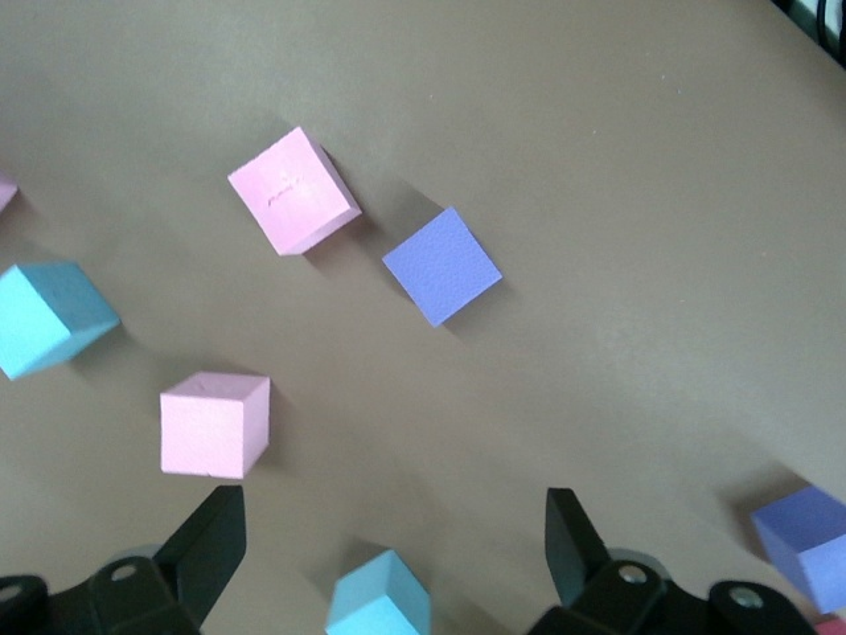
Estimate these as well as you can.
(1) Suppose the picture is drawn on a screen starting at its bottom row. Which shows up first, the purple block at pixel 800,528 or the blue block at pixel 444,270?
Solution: the purple block
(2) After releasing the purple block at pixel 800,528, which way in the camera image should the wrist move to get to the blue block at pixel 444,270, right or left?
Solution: left
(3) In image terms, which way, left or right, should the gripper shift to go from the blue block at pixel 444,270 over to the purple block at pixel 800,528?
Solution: right
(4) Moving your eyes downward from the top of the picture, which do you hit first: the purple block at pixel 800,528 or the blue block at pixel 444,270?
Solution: the blue block
